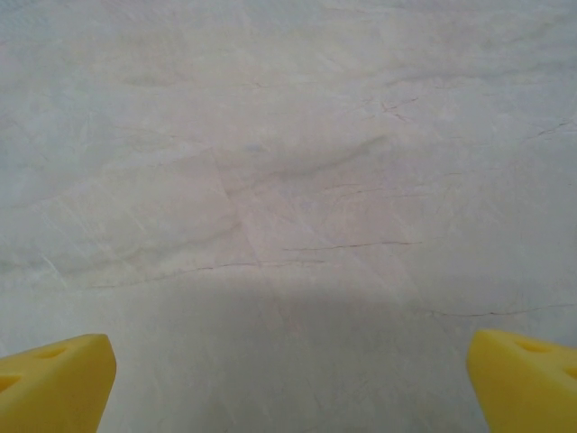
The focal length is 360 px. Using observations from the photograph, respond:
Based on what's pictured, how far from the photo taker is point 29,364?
7.4 cm

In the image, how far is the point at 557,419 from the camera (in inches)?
2.56

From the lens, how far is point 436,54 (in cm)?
23.9

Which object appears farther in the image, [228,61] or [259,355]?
[228,61]

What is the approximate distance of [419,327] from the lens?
140mm

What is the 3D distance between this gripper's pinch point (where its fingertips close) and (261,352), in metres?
0.053

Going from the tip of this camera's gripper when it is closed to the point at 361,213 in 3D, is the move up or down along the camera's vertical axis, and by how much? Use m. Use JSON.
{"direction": "up", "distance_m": 0.037}

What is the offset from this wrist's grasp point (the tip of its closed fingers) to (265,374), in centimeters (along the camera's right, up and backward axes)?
(-0.9, -2.5, -4.3)

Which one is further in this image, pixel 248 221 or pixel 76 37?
pixel 76 37

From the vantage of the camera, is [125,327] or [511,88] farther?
[511,88]

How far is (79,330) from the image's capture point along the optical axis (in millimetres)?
155

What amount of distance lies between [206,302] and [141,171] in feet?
0.313

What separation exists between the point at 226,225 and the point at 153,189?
52 millimetres

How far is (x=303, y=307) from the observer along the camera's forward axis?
150 mm

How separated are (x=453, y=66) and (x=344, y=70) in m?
0.071

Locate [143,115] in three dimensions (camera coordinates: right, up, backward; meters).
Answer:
(-0.094, 0.068, -0.236)

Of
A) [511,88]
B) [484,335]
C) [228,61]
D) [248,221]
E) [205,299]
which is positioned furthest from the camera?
[228,61]

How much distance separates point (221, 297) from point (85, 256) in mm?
77

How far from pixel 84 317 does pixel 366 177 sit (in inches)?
5.95

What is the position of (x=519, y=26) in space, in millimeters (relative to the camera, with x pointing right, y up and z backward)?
(165, 134, -247)

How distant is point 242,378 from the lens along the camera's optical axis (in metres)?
0.136

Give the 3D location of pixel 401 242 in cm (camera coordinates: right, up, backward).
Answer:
(5.4, -1.1, -16.2)

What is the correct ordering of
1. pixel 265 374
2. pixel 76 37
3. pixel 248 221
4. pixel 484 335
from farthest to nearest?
pixel 76 37, pixel 248 221, pixel 265 374, pixel 484 335

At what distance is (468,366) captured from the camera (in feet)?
0.312

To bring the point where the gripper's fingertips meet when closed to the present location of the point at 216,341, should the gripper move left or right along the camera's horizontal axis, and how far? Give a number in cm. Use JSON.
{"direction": "left", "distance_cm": 2.9}

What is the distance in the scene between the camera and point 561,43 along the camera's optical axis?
231 mm

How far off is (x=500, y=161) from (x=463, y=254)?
0.063 meters
